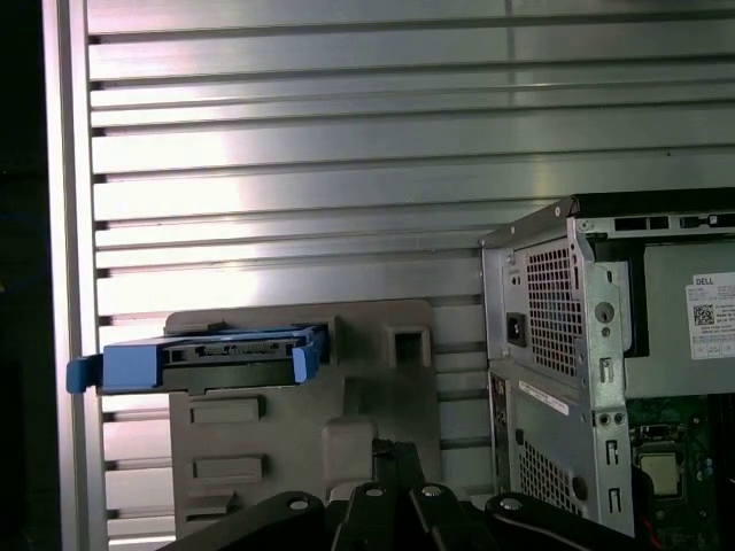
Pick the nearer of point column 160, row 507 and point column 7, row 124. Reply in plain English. Comparing point column 160, row 507 with point column 7, row 124, the nearer to the camera is point column 160, row 507.
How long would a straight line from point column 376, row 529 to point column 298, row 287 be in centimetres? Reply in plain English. As the crow flies, point column 376, row 529 to point column 298, row 287 is 30.0 centimetres.
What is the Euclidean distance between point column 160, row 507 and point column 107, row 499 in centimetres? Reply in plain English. Straight-line distance, point column 160, row 507 to point column 107, row 499: 4.4 centimetres.
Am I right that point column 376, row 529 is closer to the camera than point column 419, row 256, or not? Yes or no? yes
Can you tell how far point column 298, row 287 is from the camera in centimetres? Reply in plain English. Looking through the camera, point column 298, row 287 is about 38.0 centimetres away.
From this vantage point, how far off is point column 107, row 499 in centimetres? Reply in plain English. By my estimate, point column 107, row 499 is 37.0 centimetres from the camera.
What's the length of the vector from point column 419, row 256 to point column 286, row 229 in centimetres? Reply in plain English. From point column 419, row 256 to point column 286, row 229 it is 11.4 centimetres.
